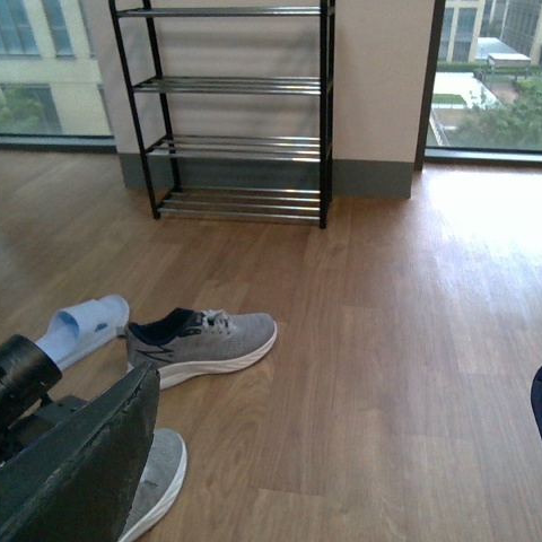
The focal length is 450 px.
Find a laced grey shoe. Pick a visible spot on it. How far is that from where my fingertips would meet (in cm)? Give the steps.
Where the fingertips would meet: pixel (344, 377), depth ≈ 10.0 cm
Laced grey shoe: pixel (190, 343), depth ≈ 75.4 cm
Forward = object depth - fingertip depth = 75.4 - 10.0 = 65.4 cm
Right of the fingertips ≈ -20.8 cm
Down from the fingertips ≈ 9.1 cm
Total distance = √(forward² + right² + down²) = √(65.4² + (-20.8)² + 9.1²) = 69.2 cm
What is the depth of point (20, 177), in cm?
157.7
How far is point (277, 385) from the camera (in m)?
0.763
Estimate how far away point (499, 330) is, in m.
0.884
